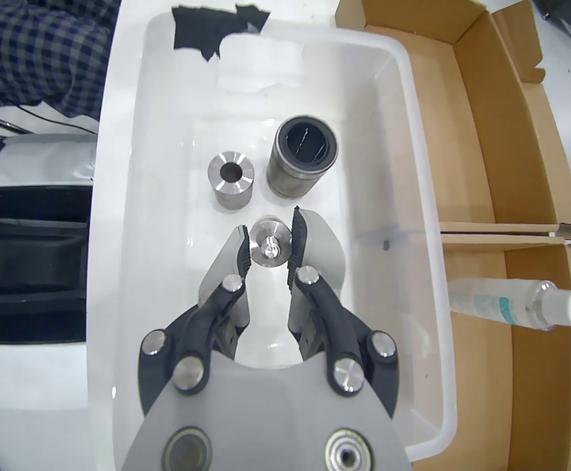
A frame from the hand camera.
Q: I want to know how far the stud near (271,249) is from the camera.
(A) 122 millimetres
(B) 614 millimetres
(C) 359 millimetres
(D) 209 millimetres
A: (A)
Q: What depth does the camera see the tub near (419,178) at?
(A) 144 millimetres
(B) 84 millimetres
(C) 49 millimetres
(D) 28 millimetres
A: (A)
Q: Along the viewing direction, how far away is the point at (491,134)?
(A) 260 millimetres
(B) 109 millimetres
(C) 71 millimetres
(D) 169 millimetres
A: (A)
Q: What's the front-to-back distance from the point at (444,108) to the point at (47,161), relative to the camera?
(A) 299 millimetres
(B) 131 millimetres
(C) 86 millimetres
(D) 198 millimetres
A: (B)
